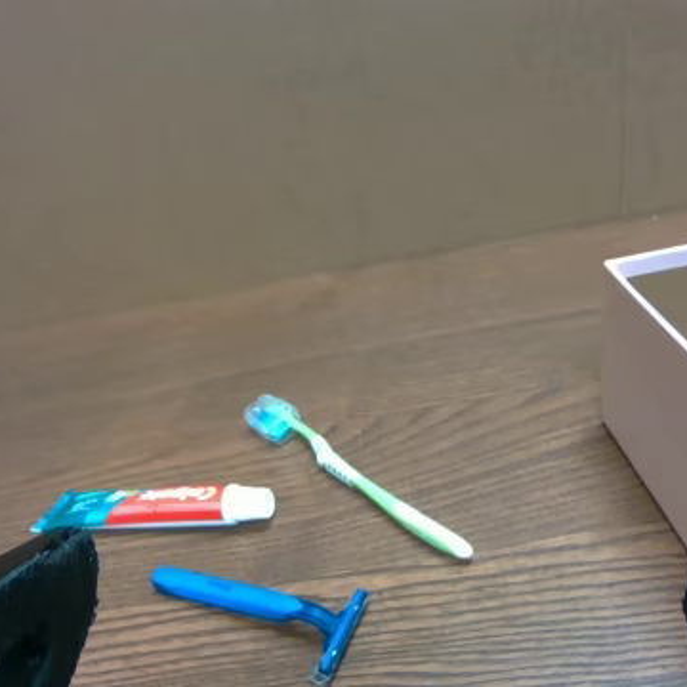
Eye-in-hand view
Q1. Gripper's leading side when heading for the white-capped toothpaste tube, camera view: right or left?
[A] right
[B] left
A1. B

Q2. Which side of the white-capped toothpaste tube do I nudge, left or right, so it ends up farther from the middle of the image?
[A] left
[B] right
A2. B

